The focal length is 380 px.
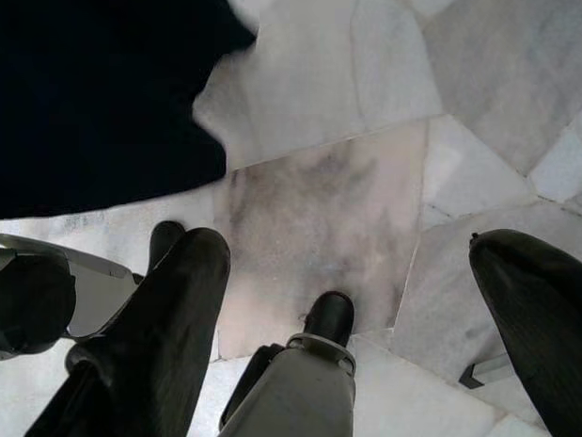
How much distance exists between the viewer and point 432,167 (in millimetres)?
586

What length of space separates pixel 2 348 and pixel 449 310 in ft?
1.780

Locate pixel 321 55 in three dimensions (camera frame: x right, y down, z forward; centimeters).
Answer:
(4.9, -26.8, 61.4)

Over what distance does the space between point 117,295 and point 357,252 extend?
35.5cm

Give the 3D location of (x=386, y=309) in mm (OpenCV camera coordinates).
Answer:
(148, 141, 583)

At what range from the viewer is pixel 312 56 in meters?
0.616

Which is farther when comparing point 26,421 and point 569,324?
point 26,421

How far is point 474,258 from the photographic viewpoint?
97 millimetres

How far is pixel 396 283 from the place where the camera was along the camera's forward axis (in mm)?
583

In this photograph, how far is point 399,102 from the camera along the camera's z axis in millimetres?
597

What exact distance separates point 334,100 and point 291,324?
36.7cm

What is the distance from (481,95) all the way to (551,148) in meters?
0.130

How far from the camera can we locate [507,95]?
1.889 ft

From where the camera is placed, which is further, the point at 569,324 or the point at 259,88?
the point at 259,88

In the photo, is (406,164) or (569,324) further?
(406,164)

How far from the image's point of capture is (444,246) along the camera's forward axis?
1.892 ft

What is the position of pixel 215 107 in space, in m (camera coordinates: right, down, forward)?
(-0.127, -0.186, 0.630)

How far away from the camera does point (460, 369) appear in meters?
0.562

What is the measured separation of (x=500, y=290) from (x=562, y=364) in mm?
20

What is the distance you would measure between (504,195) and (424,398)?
33.1 cm

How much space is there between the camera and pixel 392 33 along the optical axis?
602 millimetres
